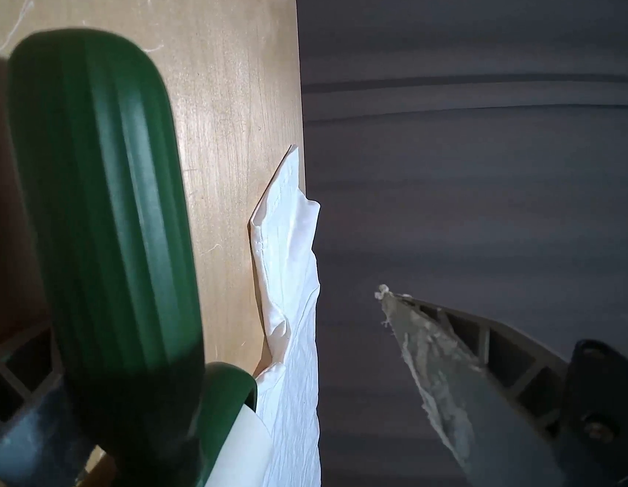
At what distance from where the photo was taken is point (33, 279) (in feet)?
0.266

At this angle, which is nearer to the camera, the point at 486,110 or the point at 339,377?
the point at 486,110

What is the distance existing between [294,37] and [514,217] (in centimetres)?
83.5

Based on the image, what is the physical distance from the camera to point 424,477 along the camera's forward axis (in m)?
1.258

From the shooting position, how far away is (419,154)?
3.152ft

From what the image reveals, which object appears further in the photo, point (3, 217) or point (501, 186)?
point (501, 186)

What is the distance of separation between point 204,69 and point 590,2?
1124 mm

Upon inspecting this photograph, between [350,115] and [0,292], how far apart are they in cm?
96.1

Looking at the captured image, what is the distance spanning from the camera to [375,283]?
1.088 metres

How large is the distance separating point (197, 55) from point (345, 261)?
0.945m

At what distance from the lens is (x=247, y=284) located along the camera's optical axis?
0.243 metres

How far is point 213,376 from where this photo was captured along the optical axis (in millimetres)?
121

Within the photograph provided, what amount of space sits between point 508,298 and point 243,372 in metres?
1.090

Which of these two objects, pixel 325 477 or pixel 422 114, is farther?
pixel 325 477

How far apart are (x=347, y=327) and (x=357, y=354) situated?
0.098 m

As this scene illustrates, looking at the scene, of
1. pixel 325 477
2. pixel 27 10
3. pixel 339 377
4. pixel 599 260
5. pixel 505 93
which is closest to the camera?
pixel 27 10

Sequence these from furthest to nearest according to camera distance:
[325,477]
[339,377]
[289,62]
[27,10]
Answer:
[325,477], [339,377], [289,62], [27,10]

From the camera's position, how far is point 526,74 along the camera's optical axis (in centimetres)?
85.3

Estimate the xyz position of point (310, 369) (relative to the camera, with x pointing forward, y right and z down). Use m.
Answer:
(0.489, -0.003, 0.168)

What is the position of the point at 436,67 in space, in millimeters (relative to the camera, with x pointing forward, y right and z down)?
(882, 325, -449)

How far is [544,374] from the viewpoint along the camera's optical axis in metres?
0.070

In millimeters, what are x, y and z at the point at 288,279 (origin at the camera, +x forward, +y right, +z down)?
(347, -23, 35)

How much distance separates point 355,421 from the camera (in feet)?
4.062
